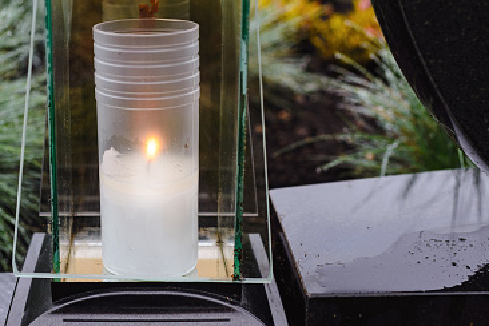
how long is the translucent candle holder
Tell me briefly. Looks like 0.167 m.
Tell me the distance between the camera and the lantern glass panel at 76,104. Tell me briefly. Maybe 0.751 m.
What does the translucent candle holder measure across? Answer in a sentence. That'd be about 0.064 m.
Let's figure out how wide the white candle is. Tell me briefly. About 0.064 m across.
